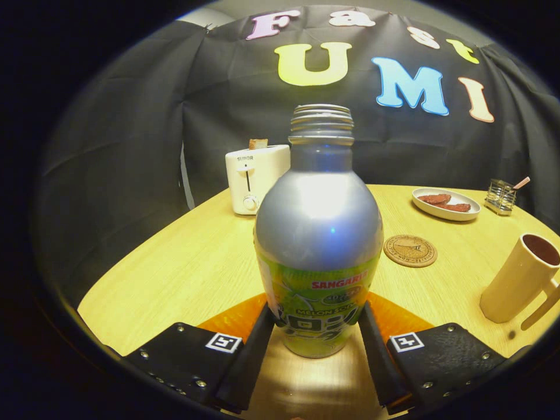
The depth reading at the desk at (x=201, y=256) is 0.297 m.
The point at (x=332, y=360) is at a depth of 0.110 m.
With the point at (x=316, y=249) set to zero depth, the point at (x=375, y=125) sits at 0.502 m.
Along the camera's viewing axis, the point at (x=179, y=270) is 0.264 m out.
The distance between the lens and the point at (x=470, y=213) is 0.259 m.
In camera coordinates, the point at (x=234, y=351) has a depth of 0.061 m.
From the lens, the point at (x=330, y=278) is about 0.072 m away.
